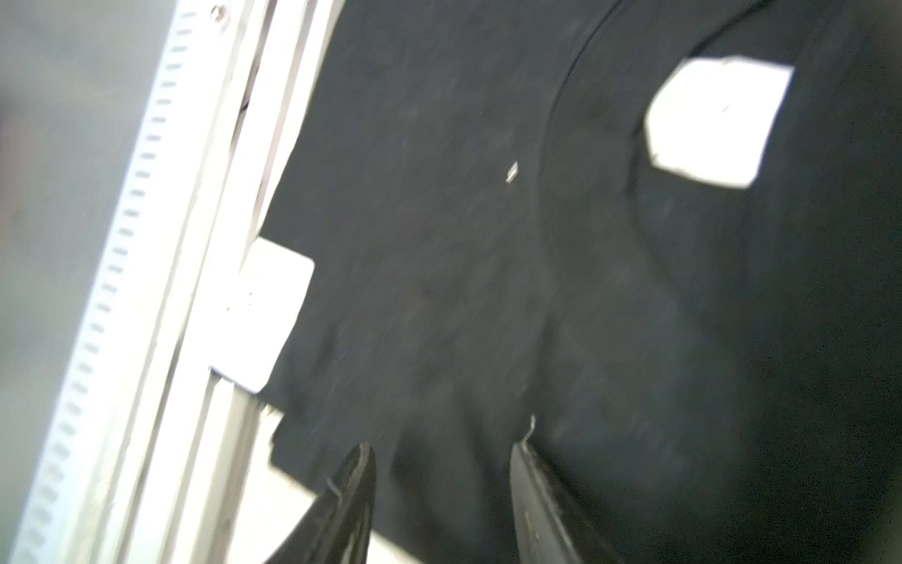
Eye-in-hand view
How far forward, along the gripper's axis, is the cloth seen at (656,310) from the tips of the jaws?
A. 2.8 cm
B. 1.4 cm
B. 1.4 cm
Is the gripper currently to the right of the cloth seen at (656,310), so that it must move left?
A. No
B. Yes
A. No
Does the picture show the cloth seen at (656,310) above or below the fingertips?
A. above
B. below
A. above
